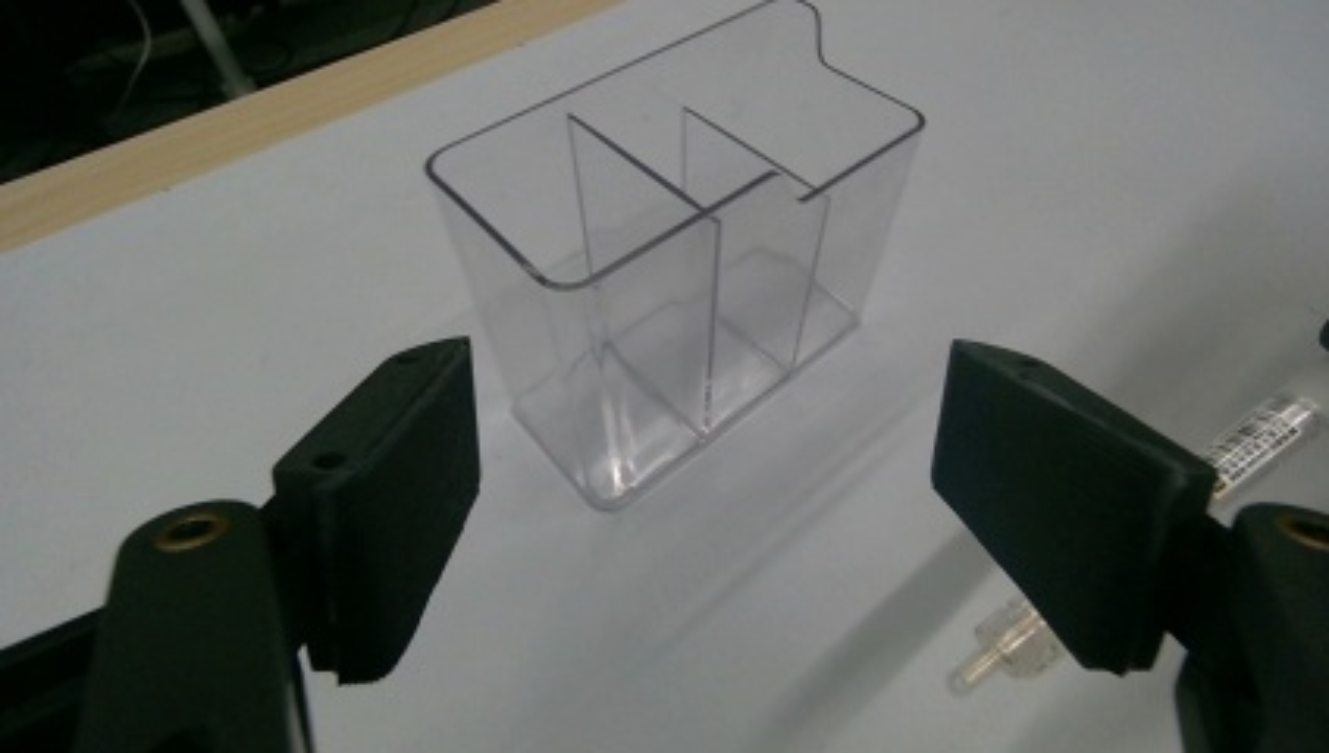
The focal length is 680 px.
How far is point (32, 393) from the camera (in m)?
0.253
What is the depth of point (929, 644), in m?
0.193
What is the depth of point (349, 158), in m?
0.334
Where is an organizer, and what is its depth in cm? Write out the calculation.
Location: (700, 161)
Edge pixels: (627, 67), (772, 387)
Apparent size = sqrt((772 - 627)^2 + (387 - 67)^2) = 351 px
Real size ≈ 11.4 cm
Depth = focal length * real size / apparent size = 680 * 11.4 / 351 = 22.1 cm
